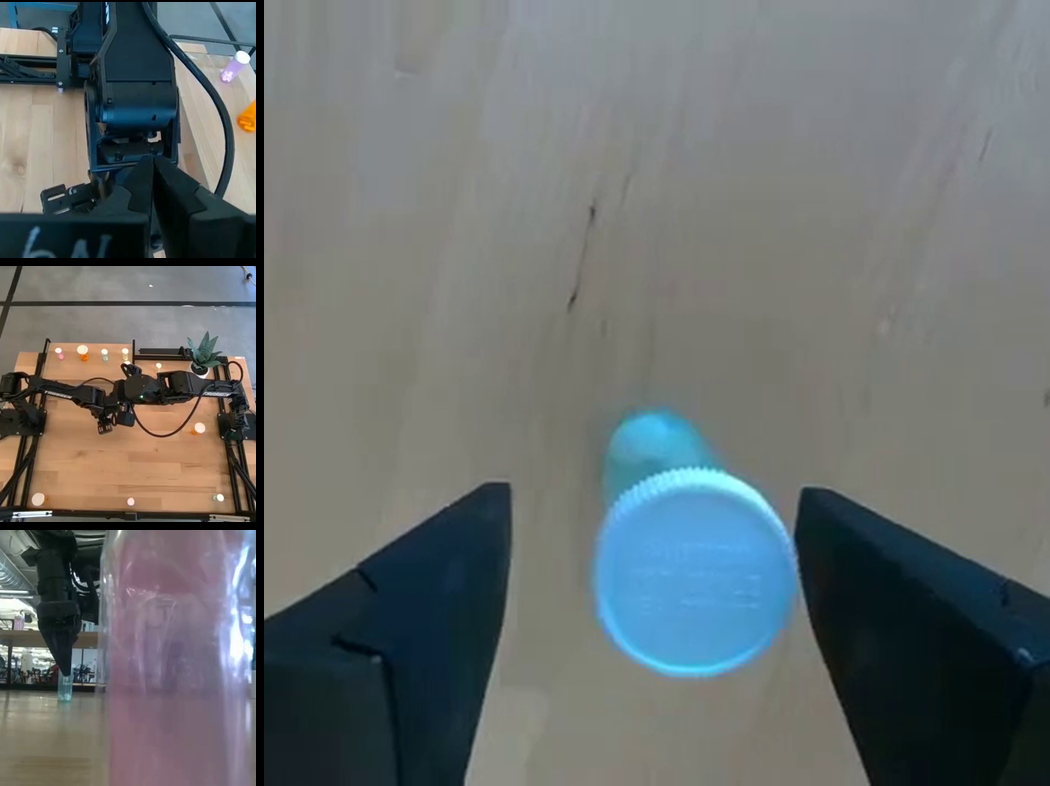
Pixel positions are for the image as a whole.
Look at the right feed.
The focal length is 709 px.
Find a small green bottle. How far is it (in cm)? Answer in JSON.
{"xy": [686, 555], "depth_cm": 8.7}
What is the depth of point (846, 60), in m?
0.13
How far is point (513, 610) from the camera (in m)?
0.15
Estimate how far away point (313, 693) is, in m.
0.05
